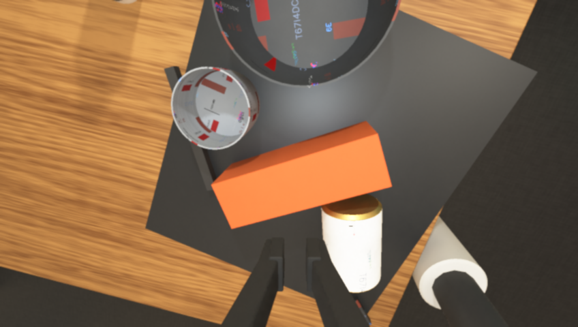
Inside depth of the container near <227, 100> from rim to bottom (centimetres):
5.5 cm
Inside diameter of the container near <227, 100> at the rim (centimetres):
8.6 cm
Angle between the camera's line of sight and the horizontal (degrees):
70 degrees
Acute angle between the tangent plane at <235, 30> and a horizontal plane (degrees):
79 degrees
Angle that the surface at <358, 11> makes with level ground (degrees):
0 degrees
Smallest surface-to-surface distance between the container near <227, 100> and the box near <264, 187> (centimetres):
3.3 cm
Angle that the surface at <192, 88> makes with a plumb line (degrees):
3 degrees
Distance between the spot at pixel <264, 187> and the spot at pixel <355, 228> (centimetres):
11.3 cm
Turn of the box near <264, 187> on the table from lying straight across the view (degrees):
20 degrees
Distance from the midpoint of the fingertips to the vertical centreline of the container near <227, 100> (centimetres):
12.2 cm
